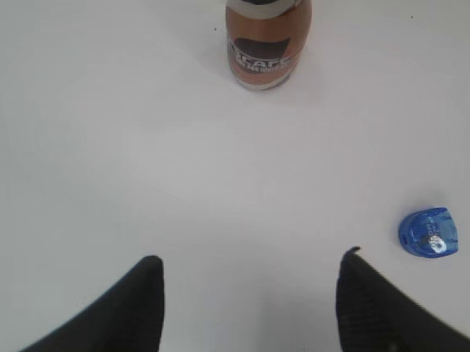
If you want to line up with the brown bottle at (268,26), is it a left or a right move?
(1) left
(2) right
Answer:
2
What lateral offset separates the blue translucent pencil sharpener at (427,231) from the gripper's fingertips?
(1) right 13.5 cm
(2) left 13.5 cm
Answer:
1
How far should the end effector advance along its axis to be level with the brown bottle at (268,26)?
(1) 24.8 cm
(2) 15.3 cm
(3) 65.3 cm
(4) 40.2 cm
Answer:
2
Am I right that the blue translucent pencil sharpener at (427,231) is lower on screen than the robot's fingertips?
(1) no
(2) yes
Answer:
1
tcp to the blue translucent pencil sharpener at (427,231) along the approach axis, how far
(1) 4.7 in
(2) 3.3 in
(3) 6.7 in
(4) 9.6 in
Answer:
3
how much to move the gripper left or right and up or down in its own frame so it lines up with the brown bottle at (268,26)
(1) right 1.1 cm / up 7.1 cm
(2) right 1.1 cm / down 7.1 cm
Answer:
1
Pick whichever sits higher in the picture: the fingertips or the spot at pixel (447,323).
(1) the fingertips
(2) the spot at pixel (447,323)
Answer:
1
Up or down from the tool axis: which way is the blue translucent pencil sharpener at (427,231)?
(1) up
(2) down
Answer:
2
